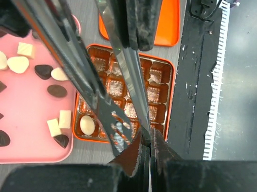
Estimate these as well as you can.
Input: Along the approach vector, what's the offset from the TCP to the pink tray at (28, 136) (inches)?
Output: ~4.4 inches
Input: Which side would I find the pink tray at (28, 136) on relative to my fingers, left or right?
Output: Left
